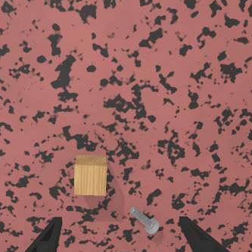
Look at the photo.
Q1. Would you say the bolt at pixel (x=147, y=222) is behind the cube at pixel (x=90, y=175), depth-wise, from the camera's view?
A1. Yep

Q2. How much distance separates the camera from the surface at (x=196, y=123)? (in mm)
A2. 256

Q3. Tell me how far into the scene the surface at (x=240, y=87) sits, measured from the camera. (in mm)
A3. 254

